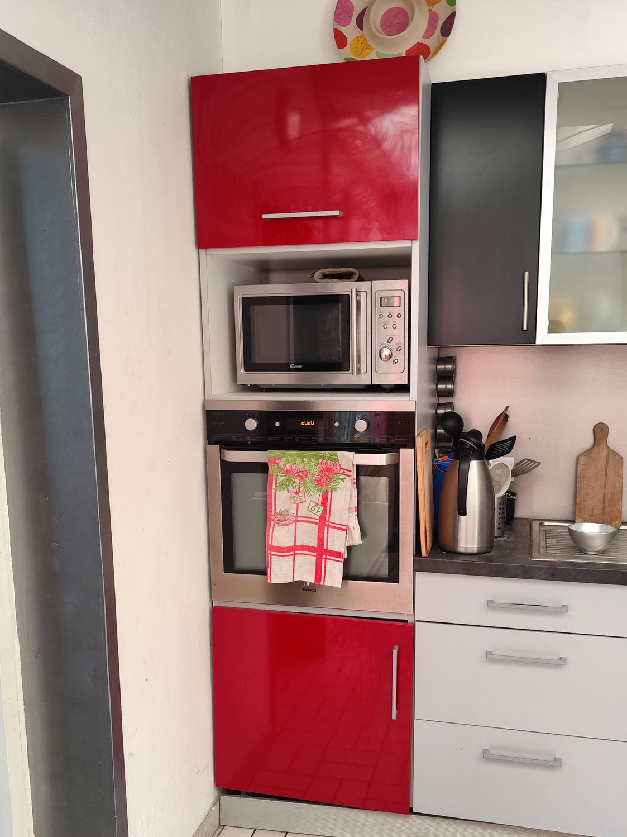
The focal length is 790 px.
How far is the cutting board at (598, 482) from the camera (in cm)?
248.6
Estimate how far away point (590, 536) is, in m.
2.154
